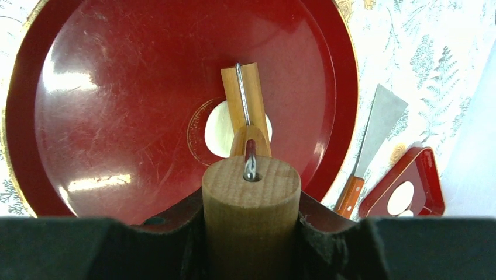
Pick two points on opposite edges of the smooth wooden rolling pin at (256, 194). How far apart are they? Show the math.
Actual size ~ 3.1 cm
Opposite edges: (203, 195), (299, 194)
Size in pixels = sqrt((299 - 203)**2 + (195 - 194)**2) = 96 px
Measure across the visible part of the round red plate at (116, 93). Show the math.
Actual size ~ 29.5 cm
Opposite edges: (6, 111), (355, 111)
Size in pixels = 355 - 6 = 349 px
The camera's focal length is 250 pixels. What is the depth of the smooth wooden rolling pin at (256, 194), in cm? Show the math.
Depth = focal length * actual size / size in pixels = 250 * 3.1 / 96 = 8.1 cm
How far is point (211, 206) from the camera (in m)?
0.080
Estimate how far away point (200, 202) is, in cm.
9.4
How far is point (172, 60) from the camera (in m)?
0.200
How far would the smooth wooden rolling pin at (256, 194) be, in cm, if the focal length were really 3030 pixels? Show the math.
Depth = focal length * actual size / size in pixels = 3030 * 3.1 / 96 = 97.8 cm
